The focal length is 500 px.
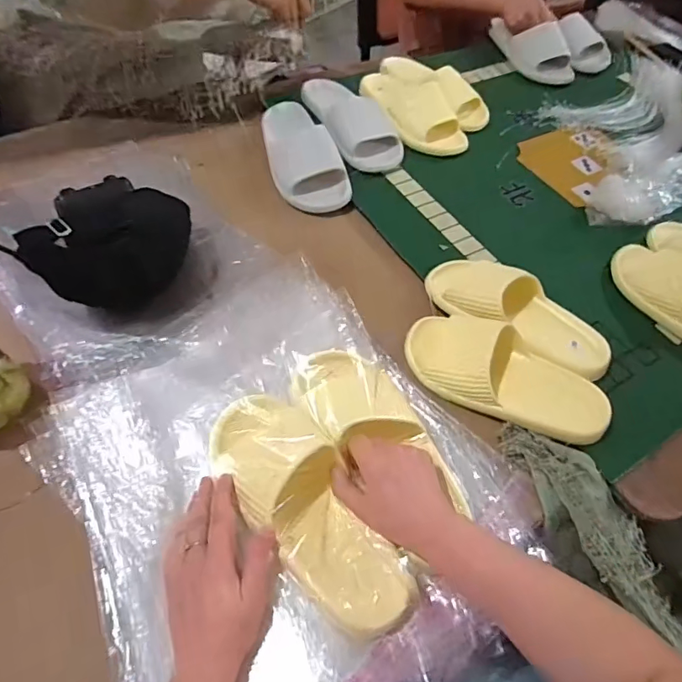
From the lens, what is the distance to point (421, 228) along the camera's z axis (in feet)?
2.502

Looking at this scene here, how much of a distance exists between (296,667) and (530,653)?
276 mm

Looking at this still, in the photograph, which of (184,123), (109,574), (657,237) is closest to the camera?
(109,574)

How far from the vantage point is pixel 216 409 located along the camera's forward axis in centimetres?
54.3

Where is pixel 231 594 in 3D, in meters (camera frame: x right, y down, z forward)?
(-0.089, 0.213, 0.416)

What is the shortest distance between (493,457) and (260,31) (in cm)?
83.5

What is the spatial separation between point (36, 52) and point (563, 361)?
3.208 feet

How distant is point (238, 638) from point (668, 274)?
0.682 m

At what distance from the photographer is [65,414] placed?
1.616 feet

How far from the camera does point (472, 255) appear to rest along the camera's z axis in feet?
2.378

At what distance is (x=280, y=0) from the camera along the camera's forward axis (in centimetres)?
83.6

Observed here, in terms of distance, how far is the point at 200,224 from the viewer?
0.733 m

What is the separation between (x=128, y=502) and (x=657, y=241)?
804mm

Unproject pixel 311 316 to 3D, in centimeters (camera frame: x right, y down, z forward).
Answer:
(-3.1, -2.7, 57.9)

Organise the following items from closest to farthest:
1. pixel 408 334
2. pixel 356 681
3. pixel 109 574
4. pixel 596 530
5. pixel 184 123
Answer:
pixel 356 681 < pixel 109 574 < pixel 596 530 < pixel 408 334 < pixel 184 123

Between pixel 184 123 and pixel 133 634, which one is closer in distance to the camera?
pixel 133 634

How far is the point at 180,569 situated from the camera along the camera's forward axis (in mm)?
436

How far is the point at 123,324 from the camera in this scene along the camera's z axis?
2.122 feet

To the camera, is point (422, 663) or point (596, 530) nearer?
point (422, 663)

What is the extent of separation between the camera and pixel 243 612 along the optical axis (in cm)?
41.3

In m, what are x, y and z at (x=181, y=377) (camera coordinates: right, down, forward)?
(-0.168, 0.042, 0.552)

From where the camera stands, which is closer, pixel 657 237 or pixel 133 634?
pixel 133 634

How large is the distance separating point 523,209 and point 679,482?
1.549ft
